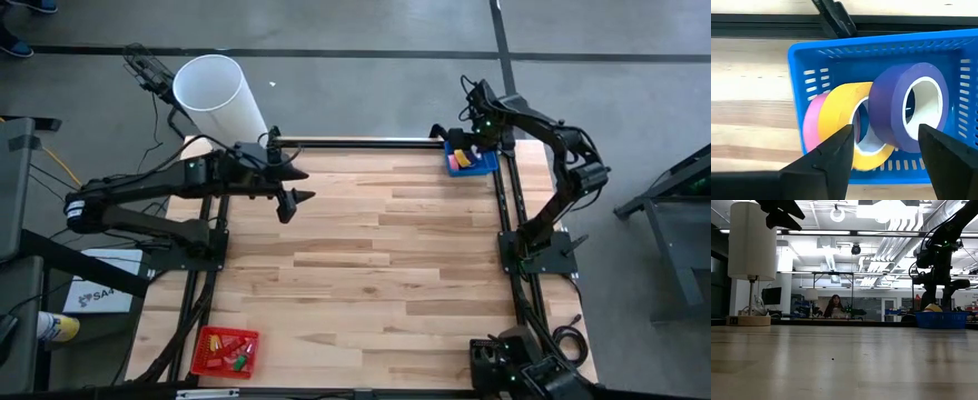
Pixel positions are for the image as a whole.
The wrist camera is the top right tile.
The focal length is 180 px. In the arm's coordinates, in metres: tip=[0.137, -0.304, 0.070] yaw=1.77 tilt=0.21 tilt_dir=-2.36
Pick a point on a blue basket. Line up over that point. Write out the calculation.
Blue basket: at (901, 38)
Spot straight below the gripper: (889, 130)
Offset right in the picture: about 0.007 m
Offset up in the picture: about 0.057 m
Picture right, in the arm's axes = (cos(yaw), sin(yaw)) = (cos(1.77), sin(1.77)) = (-0.198, 0.980)
Picture up, in the arm's axes = (-sin(yaw), cos(yaw)) = (-0.980, -0.198)
Move = offset right * picture right + offset up * picture up = 0.007 * (-0.198, 0.980) + 0.057 * (-0.980, -0.198) = (-0.057, -0.004) m
New position = tip + move = (0.137, -0.304) + (-0.057, -0.004) = (0.080, -0.308) m
Distance to move = sqrt((-0.057)^2 + (-0.004)^2) = 0.057 m
Already lined up (within 0.02 m)? 0.057 >= 0.02, so no
